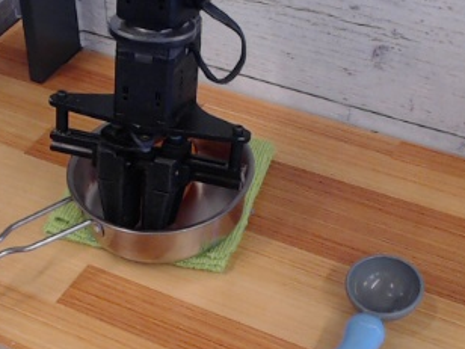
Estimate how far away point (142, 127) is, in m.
0.434
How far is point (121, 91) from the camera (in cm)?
43.0
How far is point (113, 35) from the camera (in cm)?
41.2
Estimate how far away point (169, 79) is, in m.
0.420
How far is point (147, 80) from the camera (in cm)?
42.3
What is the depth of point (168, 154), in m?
0.449
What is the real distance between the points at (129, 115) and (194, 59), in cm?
4.3
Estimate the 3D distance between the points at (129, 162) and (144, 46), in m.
0.070
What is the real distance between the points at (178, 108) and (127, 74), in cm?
3.1
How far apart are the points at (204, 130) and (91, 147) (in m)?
0.063
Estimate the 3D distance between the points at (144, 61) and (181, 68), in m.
0.020
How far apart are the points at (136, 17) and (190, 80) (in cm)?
5.1
